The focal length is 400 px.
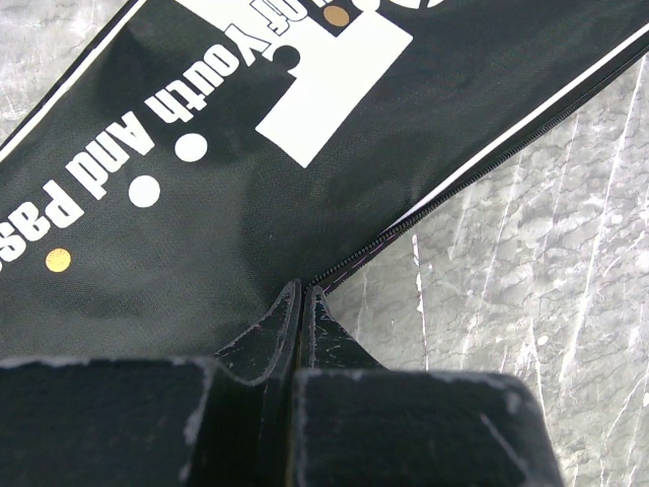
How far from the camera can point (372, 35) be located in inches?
7.18

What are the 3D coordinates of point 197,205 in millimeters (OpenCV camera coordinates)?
(-53, -17, 168)

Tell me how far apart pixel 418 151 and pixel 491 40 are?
0.070 metres

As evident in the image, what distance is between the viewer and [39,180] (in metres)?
0.163

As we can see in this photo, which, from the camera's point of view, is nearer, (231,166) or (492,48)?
(231,166)

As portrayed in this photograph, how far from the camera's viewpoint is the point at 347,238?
0.589 feet

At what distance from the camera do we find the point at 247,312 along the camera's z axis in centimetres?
17.3

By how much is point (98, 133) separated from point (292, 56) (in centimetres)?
9.0

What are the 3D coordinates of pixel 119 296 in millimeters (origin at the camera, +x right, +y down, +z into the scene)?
(-85, 21, 164)

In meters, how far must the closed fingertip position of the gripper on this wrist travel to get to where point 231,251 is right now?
0.043

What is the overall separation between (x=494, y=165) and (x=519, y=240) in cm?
7.0

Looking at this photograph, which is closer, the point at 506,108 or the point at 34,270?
the point at 34,270

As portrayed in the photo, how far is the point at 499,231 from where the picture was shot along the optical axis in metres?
0.243

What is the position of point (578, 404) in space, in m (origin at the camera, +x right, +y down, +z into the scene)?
(0.173, 0.107, 0.266)

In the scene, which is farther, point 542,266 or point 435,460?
point 542,266

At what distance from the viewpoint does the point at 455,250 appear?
0.772ft

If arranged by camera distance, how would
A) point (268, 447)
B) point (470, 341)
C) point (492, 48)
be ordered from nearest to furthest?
point (268, 447)
point (492, 48)
point (470, 341)

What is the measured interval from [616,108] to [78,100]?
316 millimetres

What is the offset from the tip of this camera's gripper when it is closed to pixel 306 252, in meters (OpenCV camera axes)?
(-0.001, -0.015, 0.027)

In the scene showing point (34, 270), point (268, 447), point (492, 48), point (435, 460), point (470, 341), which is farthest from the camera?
point (470, 341)

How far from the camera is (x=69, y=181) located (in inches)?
6.46

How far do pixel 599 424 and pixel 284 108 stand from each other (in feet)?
0.970

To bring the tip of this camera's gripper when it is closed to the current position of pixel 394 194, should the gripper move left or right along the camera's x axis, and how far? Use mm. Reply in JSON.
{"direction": "right", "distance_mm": 39}

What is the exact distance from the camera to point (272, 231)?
0.569ft

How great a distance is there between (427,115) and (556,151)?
0.119 meters

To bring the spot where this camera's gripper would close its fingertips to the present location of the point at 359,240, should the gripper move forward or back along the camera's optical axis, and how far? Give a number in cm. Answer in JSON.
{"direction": "forward", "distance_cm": 3.1}

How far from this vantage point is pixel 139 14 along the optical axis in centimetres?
17.5
